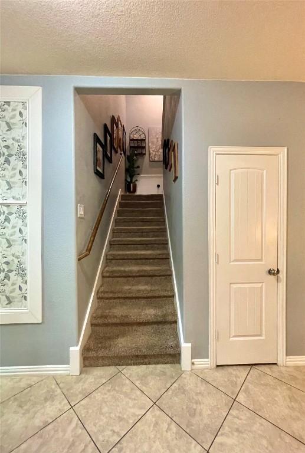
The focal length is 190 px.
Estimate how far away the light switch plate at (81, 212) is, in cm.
176.9
